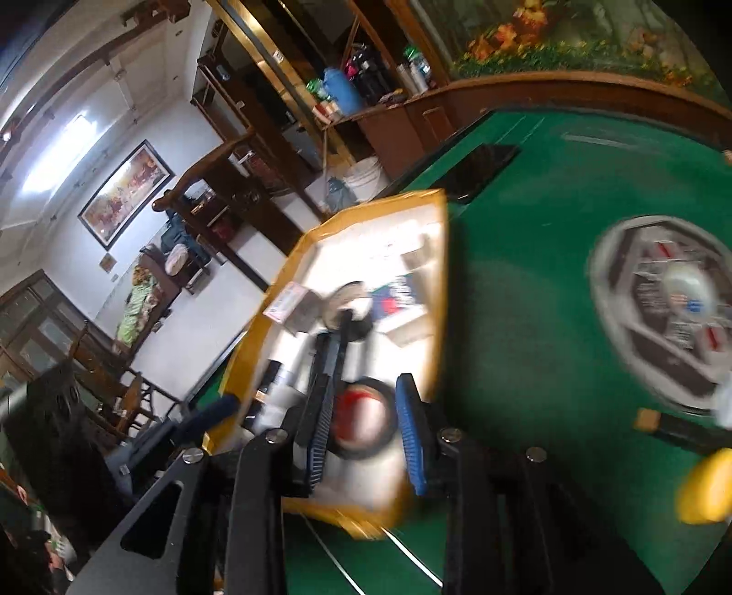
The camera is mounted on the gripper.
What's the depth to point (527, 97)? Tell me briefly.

That's 76.8 cm.

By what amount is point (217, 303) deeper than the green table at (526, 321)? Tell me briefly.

The gap is 237.3 cm.

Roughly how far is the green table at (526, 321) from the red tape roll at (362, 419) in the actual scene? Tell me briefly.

Close to 14.1 cm.

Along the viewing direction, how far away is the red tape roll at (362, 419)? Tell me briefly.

The camera is 19.5 cm from the red tape roll at (362, 419).

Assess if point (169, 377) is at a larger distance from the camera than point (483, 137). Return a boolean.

true

